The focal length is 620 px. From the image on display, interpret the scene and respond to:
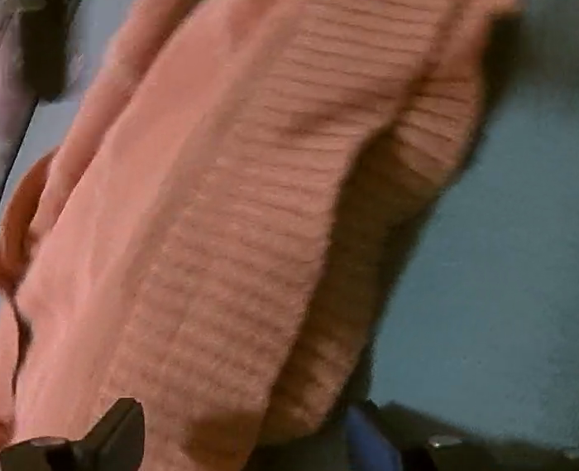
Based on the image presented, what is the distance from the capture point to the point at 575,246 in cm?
12.7

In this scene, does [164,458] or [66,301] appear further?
[66,301]

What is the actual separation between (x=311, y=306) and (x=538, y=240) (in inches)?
2.52

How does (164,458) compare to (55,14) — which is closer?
(55,14)

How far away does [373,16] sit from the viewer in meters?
0.186

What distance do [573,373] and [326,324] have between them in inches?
2.80

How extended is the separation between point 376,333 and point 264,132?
0.070 meters

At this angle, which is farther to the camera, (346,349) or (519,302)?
(346,349)

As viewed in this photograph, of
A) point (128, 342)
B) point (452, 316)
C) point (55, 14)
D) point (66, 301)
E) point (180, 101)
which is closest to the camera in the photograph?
point (55, 14)

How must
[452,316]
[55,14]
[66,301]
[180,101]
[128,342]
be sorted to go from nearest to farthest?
[55,14] → [452,316] → [128,342] → [180,101] → [66,301]

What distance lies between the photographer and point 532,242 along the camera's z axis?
0.446 feet

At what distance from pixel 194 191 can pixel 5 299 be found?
33.6 cm

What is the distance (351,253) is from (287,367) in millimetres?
36

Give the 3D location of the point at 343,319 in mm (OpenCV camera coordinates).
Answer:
(15, 23, 169)

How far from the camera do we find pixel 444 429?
0.451ft

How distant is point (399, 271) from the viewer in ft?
0.553

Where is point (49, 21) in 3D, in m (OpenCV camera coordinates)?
(-0.053, -0.049, 0.126)

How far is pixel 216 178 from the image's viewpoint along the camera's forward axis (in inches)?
7.50

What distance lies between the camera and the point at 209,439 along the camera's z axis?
0.536 feet

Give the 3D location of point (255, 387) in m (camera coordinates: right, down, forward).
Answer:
(-0.009, 0.041, 0.163)

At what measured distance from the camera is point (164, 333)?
0.578ft

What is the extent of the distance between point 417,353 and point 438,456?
0.181 ft

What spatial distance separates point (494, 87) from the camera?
16.3 centimetres
